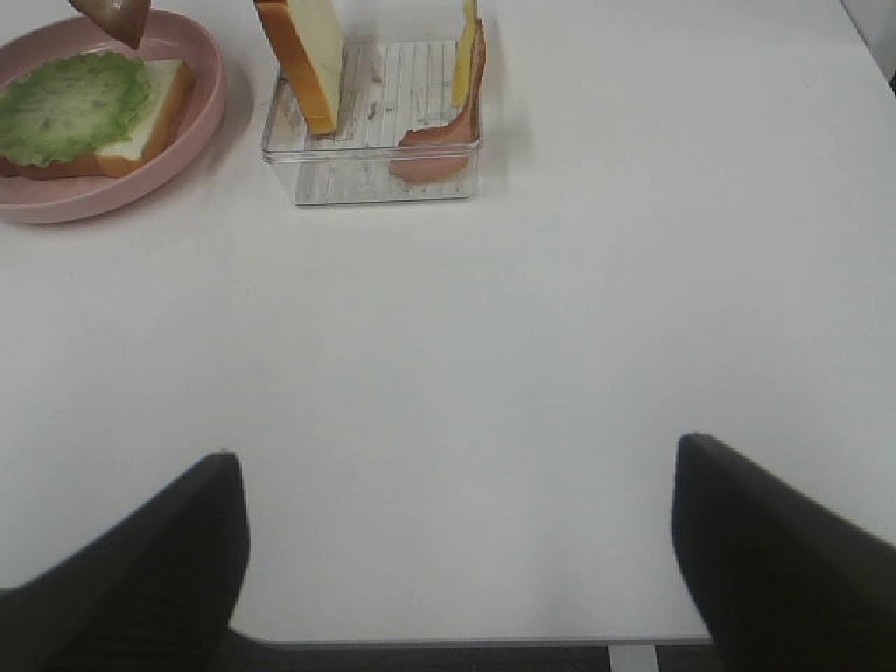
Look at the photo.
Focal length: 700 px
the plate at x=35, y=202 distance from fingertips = 44.8 cm
